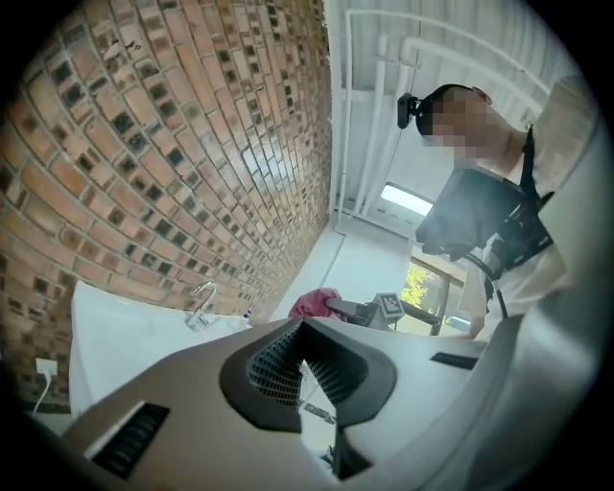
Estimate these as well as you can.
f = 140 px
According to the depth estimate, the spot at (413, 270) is 2.14 m from the camera.
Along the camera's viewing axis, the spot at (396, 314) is 0.28 m out.
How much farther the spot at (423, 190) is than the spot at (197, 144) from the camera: 1.11 m.
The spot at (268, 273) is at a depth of 1.19 m.
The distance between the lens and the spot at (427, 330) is 1.72 m.
